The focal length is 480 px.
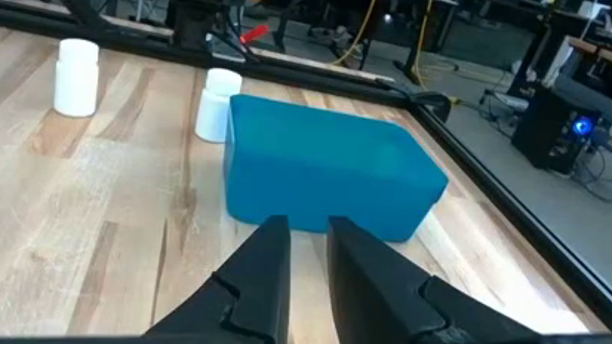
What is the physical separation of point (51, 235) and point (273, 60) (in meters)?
0.53

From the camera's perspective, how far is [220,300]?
6.7cm

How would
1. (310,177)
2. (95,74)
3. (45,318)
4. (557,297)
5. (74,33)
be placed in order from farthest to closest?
(74,33) → (95,74) → (557,297) → (310,177) → (45,318)

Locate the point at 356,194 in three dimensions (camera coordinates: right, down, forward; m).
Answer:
(0.041, 0.019, 0.403)

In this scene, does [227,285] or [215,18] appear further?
[215,18]

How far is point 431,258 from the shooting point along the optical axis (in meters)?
0.43

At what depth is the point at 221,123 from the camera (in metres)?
0.50

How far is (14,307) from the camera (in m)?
0.26

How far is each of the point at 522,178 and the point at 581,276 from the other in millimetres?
2867

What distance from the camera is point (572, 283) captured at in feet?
1.48

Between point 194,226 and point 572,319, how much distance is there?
31.2cm

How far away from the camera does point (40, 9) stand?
2.220ft

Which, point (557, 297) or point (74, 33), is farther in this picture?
point (74, 33)

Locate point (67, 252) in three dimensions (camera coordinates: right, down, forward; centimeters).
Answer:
(-15.7, 5.3, 30.7)

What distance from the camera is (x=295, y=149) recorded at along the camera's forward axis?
0.49m

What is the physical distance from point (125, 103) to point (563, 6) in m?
4.35

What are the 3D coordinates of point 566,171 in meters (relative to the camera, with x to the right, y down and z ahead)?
(1.777, -0.008, 3.415)

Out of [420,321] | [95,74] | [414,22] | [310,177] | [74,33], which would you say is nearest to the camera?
[420,321]

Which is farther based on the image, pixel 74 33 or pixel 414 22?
pixel 414 22

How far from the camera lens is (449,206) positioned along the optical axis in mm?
530

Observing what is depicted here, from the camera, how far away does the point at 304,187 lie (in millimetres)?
391

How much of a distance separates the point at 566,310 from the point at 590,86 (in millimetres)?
3714

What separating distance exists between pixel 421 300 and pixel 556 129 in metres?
3.64
